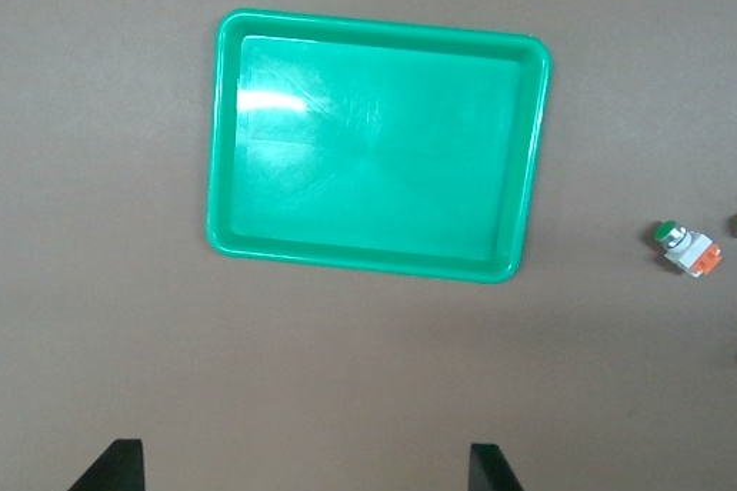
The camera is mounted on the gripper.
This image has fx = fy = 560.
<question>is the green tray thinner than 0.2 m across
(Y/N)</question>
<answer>N</answer>
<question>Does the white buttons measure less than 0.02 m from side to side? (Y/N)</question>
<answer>N</answer>
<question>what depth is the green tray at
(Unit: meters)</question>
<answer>~0.550 m</answer>
